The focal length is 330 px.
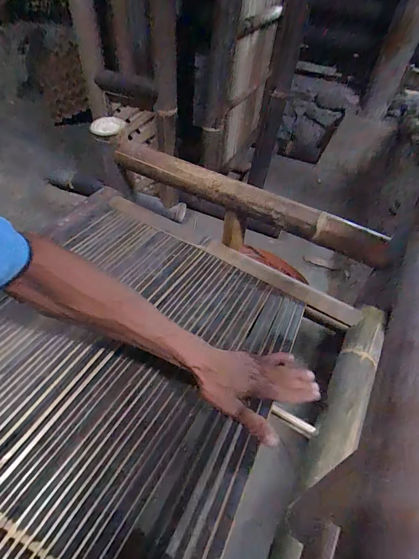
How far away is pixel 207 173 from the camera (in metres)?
0.64

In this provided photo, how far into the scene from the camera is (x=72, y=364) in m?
0.51

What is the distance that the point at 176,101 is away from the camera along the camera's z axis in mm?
889

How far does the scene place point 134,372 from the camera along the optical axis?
0.50 m

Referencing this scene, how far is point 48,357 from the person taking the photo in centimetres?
50.8

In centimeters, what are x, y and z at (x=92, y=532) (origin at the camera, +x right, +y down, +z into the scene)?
(-13.1, 28.4, 36.6)

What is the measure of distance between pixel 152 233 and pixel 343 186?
1.22 meters

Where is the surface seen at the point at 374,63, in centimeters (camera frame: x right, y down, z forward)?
(65.8, -86.3, 130.3)

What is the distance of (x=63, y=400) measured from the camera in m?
0.47

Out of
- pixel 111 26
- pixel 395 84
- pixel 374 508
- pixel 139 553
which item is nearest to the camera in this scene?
pixel 374 508

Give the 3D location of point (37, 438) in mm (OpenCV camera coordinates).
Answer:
(-227, 209, 431)

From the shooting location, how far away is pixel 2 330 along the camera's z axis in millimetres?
529

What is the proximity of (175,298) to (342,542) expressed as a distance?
461mm

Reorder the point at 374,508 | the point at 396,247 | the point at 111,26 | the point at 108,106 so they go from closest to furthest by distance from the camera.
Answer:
the point at 374,508
the point at 396,247
the point at 111,26
the point at 108,106

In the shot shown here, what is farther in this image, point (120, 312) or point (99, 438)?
point (99, 438)

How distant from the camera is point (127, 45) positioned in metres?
0.73

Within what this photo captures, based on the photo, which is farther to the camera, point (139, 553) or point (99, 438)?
point (99, 438)

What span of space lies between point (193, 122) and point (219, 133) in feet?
0.36

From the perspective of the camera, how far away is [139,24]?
1.986 feet

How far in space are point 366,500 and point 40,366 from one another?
46.6 centimetres

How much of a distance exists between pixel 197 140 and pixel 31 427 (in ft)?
3.25

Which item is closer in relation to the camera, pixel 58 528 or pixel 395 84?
pixel 58 528

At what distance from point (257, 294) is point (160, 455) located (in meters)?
0.32
